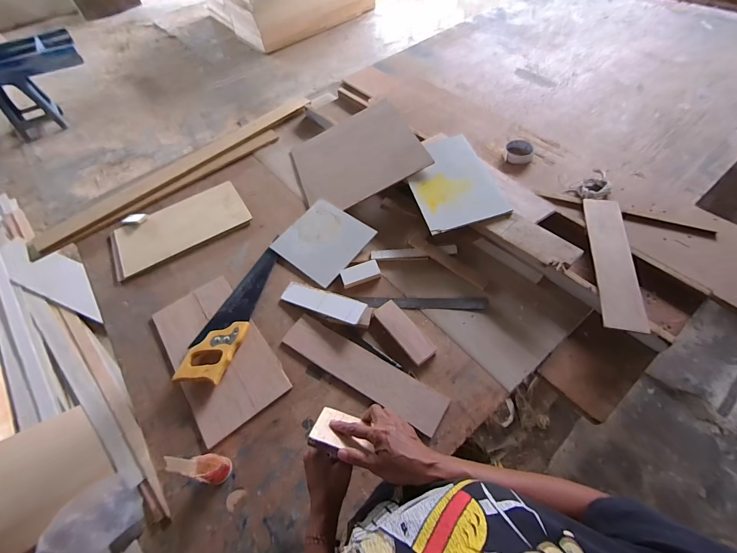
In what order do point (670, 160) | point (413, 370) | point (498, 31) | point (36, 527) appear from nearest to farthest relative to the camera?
point (413, 370) < point (670, 160) < point (36, 527) < point (498, 31)

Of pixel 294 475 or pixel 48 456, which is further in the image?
pixel 48 456

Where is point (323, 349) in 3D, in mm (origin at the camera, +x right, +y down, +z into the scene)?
(-94, 151, 690)

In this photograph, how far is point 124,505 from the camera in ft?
3.907

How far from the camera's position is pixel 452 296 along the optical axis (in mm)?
738

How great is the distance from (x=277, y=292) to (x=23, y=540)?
1.325 meters

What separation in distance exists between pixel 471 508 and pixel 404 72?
1.640 m

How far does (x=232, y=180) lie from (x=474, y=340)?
0.848 m

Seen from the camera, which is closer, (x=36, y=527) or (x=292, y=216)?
(x=292, y=216)

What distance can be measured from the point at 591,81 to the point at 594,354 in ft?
4.067

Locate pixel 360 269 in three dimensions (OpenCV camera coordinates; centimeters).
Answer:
(-1.9, -1.6, 79.7)

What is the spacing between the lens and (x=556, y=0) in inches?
71.68

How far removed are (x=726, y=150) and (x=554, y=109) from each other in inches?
20.18

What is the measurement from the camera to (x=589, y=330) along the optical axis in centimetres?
67.4

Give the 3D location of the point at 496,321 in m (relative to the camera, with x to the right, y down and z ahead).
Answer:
(0.267, 0.095, 0.698)

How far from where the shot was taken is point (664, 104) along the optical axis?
1.223 meters

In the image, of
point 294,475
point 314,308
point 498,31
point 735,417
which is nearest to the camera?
point 294,475

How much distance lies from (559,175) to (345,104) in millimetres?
772

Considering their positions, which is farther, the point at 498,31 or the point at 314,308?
the point at 498,31

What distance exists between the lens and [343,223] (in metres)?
0.855

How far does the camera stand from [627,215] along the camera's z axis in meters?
0.800

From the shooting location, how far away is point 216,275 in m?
0.827

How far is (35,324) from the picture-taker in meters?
1.672
